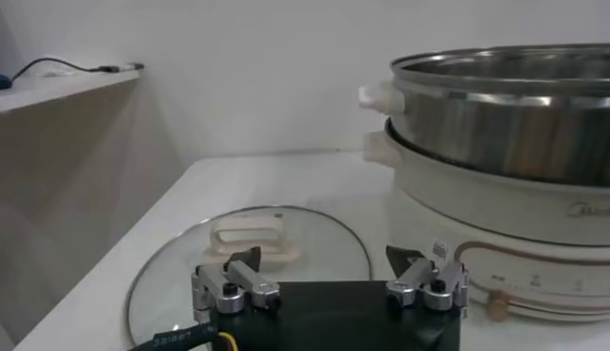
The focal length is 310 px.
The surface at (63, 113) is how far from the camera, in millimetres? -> About 700 millimetres
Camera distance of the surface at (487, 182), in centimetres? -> About 25.2 centimetres
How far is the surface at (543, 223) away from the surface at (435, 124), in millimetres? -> About 116 millimetres
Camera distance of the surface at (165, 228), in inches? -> About 18.8 inches
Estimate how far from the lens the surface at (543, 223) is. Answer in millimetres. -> About 245 millimetres
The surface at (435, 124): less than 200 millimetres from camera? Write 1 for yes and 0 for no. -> 0
